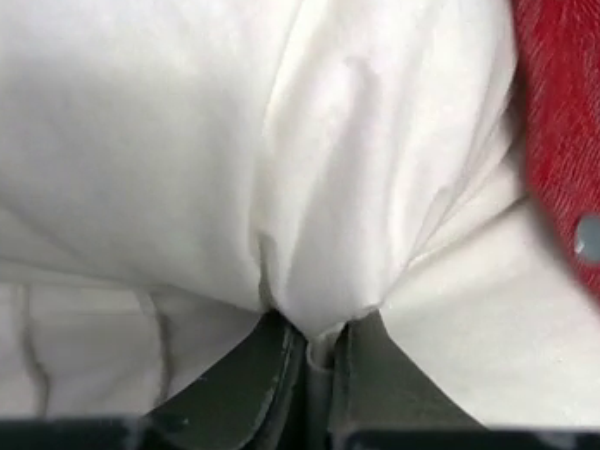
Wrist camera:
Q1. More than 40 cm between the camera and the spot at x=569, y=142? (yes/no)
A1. No.

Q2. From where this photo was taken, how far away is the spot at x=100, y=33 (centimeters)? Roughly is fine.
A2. 11 cm.

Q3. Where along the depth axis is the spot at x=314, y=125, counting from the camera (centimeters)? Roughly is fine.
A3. 12 cm.

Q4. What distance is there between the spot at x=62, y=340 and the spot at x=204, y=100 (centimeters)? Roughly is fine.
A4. 6 cm.

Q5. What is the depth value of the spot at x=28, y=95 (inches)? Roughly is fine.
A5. 4 in.

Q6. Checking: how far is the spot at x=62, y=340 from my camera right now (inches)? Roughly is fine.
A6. 5 in.

